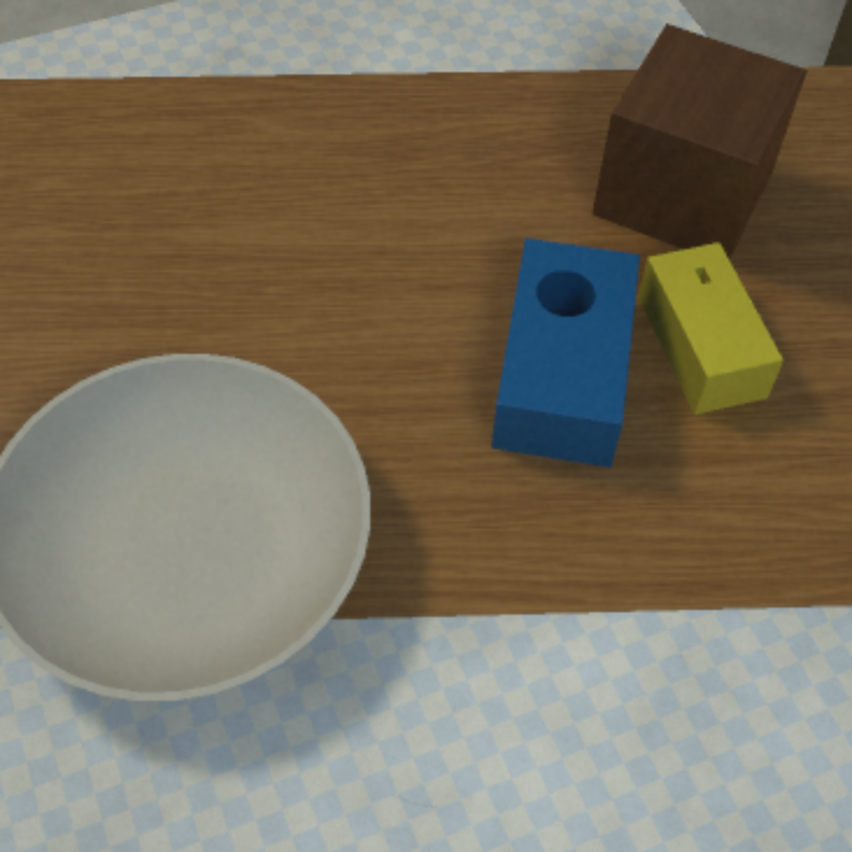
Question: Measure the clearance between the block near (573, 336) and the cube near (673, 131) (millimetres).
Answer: 39

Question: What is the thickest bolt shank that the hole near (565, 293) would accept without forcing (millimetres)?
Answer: 24

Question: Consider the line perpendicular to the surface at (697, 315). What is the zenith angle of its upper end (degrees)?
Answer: 0

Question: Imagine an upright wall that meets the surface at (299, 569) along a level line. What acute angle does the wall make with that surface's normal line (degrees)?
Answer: 28

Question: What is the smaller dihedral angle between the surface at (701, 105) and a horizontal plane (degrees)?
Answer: 0

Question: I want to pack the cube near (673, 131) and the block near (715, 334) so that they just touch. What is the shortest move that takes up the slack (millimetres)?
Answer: 12

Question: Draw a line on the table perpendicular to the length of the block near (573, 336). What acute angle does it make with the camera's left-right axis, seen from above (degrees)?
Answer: 7

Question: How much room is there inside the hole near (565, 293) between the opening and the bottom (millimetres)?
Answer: 26

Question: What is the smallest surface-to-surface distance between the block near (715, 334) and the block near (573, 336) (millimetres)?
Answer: 5

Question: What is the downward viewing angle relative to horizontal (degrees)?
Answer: 57

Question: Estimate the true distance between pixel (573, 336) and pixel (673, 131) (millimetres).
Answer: 98

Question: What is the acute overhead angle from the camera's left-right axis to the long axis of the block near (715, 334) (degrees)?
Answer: 74

